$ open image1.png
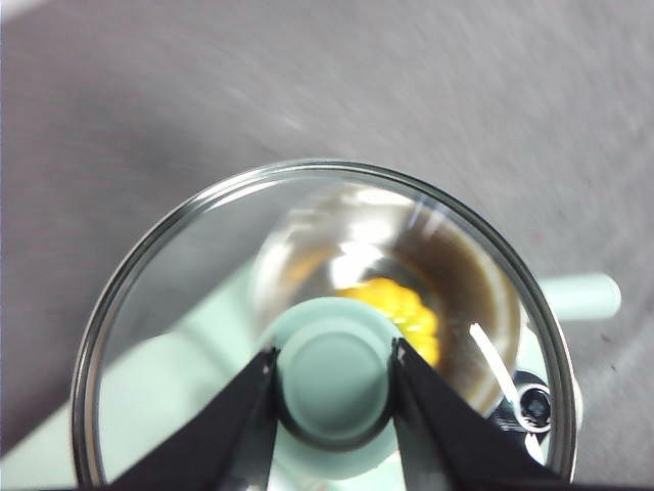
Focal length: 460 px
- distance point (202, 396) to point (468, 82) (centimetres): 41.2
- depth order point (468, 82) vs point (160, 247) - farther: point (468, 82)
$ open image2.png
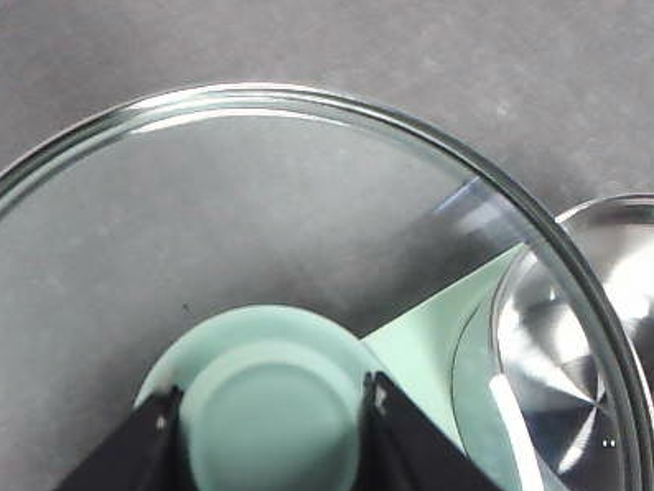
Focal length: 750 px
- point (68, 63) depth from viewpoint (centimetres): 53.4
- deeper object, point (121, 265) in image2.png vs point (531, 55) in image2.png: point (531, 55) in image2.png
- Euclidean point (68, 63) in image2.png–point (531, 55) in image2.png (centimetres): 33.9
